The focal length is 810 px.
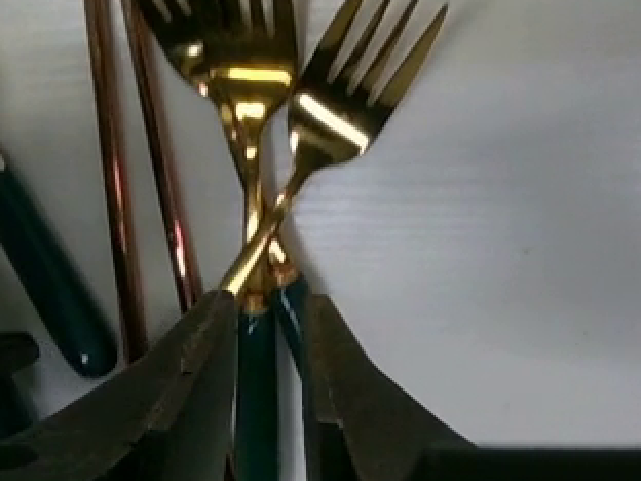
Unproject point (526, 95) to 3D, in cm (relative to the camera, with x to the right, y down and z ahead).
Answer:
(4.8, -3.4, 18.8)

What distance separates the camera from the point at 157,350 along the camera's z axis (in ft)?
0.364

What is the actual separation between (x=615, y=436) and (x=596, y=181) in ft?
0.253

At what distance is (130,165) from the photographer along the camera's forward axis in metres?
0.222

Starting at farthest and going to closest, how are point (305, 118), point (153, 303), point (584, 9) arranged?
point (153, 303) → point (305, 118) → point (584, 9)

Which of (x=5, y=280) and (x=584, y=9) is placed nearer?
(x=584, y=9)

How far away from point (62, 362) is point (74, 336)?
0.99 inches

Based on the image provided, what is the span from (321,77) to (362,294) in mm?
63

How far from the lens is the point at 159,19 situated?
19.7 centimetres

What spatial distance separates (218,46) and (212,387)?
109mm

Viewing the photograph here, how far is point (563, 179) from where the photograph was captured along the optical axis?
7.71 inches

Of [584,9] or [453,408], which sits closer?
[584,9]

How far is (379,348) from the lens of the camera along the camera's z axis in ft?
0.759

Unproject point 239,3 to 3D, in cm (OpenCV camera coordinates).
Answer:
(-2.0, -5.7, 19.1)

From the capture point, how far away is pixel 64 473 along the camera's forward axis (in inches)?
2.67

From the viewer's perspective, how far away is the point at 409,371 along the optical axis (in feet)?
0.762

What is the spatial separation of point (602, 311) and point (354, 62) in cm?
9.0

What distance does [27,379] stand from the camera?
27.0 centimetres

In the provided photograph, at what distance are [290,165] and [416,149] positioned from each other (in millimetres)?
33

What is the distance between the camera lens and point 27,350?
245 millimetres

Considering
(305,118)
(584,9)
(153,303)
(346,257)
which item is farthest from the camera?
(153,303)

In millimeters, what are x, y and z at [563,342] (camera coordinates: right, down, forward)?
(64, 27, 216)
